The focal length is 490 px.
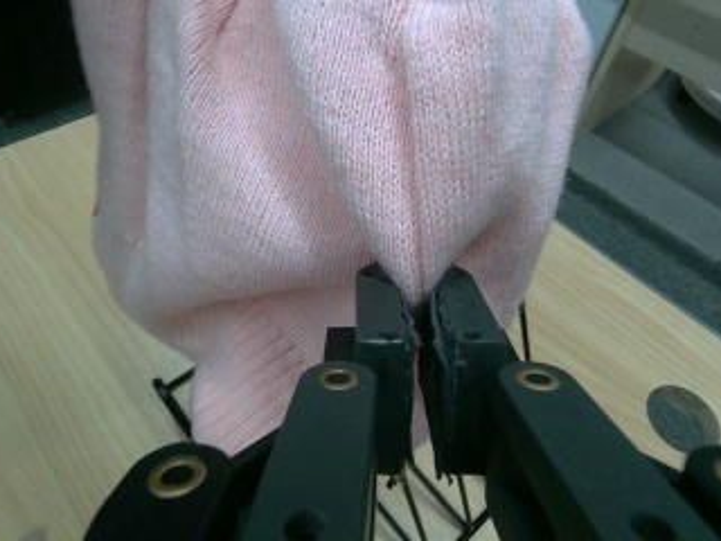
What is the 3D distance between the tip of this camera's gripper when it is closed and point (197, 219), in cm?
5.4

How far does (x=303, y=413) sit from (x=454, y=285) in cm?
4.4

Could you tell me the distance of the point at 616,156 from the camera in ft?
4.66

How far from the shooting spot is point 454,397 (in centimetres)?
7.8

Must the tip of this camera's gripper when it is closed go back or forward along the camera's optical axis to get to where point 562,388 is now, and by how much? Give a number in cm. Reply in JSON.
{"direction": "back", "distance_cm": 4.4}

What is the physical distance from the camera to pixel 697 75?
1.10 meters

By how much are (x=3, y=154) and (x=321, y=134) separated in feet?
1.58

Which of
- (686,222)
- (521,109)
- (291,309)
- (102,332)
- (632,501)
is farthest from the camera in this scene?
(686,222)

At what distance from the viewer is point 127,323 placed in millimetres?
351

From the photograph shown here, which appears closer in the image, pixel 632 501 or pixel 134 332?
pixel 632 501

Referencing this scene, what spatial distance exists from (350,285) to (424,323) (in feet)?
0.09

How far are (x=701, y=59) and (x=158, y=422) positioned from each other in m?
1.31

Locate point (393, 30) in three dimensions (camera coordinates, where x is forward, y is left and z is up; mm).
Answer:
(86, -6, 42)

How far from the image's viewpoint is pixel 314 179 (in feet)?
0.33

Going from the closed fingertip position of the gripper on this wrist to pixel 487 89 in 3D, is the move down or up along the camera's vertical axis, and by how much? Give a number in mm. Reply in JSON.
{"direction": "up", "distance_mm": 39}

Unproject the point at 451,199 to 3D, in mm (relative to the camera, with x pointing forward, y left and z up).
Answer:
(92, -17, 13)

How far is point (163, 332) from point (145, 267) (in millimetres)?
31

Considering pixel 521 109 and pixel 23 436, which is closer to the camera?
pixel 521 109

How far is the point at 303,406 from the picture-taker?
6.5 centimetres

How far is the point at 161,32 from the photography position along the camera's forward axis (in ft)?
0.36

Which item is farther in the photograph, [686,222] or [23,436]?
[686,222]

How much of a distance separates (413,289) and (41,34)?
5.062ft

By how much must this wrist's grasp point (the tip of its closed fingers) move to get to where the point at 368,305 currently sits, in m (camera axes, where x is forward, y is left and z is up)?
(-0.023, 0.009, 0.000)

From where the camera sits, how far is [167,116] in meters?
0.12

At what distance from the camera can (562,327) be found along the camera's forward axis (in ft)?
1.22

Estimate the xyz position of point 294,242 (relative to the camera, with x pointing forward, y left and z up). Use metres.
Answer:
(0.109, 0.015, 0.006)

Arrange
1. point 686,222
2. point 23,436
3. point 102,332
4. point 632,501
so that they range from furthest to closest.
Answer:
point 686,222 → point 102,332 → point 23,436 → point 632,501
